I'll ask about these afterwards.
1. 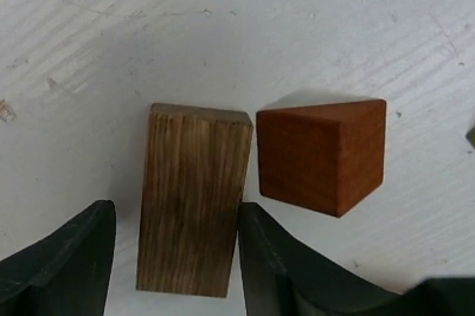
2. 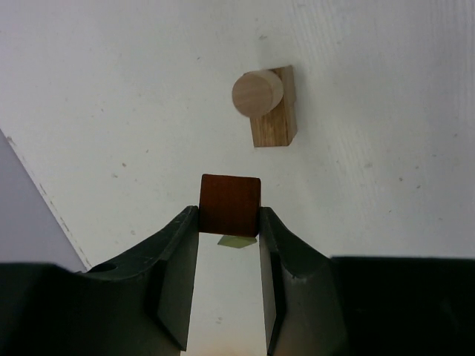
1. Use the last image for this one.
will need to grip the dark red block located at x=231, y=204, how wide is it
0.029 m
